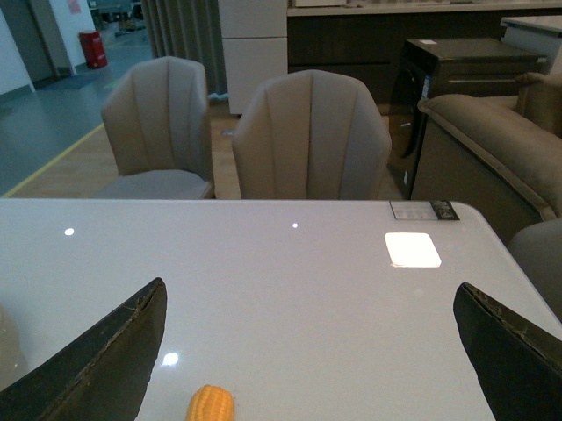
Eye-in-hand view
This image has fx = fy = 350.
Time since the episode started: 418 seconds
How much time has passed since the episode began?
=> 418 seconds have passed since the episode began.
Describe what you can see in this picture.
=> Two black gripper fingers are open over a glossy white table with a ridged orange object and a small white square on it, while padded chairs, a brown couch and dark and pale cabinets stand beyond.
How far away does the tabletop seen at [290, 273] sit from the point where this was shot?
=> Around 629 mm.
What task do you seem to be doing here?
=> The task isn't certain, but you may be about to pick up the orange object from the table.
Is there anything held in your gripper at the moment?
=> No, your gripper is open and isn't holding anything.
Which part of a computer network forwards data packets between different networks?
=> A router
